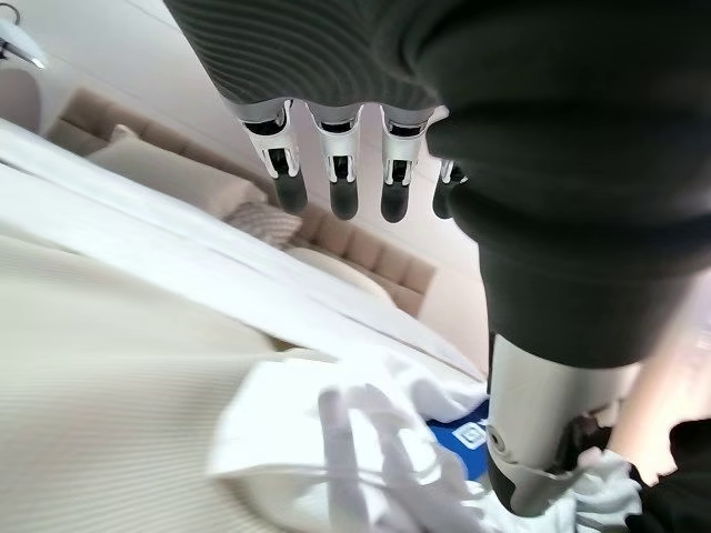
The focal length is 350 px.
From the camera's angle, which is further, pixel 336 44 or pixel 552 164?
pixel 336 44

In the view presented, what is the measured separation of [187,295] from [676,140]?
0.325 metres

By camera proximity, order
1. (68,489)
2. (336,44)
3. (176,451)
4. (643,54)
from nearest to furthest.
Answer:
(643,54) < (336,44) < (68,489) < (176,451)

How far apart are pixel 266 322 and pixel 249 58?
0.942ft

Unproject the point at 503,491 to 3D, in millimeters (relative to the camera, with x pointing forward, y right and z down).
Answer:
(84, 34, 50)

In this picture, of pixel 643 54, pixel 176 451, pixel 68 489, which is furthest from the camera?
pixel 176 451

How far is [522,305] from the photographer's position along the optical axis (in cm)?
5.9

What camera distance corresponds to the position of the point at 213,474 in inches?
4.69

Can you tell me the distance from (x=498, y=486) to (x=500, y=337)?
0.044 metres

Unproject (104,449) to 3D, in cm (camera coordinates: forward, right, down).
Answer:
(10.7, -8.0, 5.1)

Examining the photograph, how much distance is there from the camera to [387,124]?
13.5 centimetres

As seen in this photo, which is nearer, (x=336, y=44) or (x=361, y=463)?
(x=336, y=44)

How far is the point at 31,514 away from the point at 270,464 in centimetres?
5.9

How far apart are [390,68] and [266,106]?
0.156 feet

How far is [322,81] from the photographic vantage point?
80 mm

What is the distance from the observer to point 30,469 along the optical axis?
0.291 ft

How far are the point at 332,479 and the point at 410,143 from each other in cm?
12.7

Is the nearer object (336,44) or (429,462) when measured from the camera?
(336,44)

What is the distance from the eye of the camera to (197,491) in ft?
0.363

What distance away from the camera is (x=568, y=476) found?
0.074 meters

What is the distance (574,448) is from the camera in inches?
2.71

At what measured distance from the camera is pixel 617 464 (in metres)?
0.229

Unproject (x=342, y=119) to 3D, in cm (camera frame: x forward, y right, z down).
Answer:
(13.0, -0.8, -6.2)
